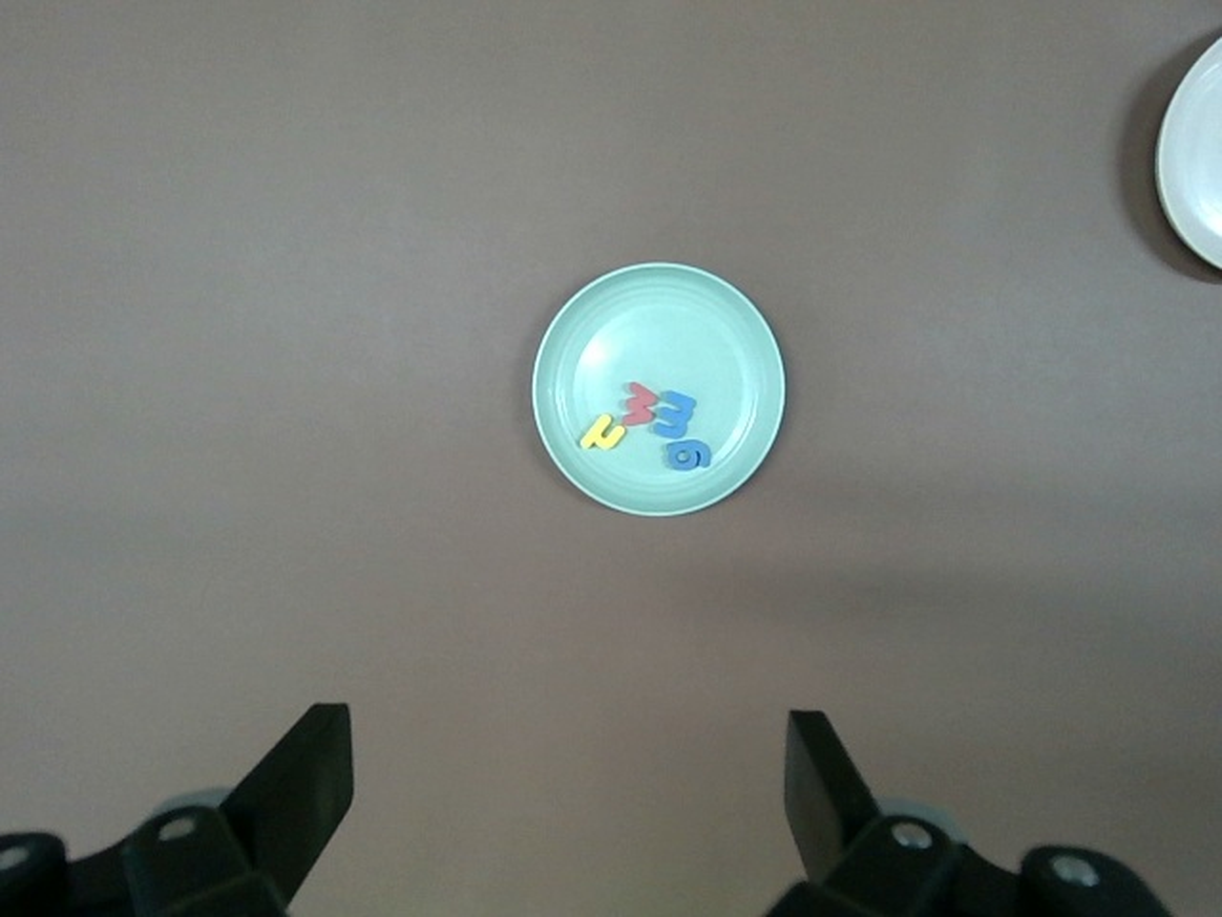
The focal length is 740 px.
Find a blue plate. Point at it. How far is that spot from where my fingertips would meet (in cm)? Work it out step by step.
Where the fingertips would meet: at (570, 746), depth ≈ 16.4 cm
Blue plate: at (659, 373), depth ≈ 60.6 cm
Ahead = object depth - fingertip depth = 60.6 - 16.4 = 44.2 cm
Right of the fingertips ≈ 4.5 cm
Down from the fingertips ≈ -13.8 cm
Straight-line distance = √(ahead² + right² + down²) = √(44.2² + 4.5² + (-13.8)²) = 46.5 cm
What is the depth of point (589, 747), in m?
0.65
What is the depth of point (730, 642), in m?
0.64
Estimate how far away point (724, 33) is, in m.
0.58
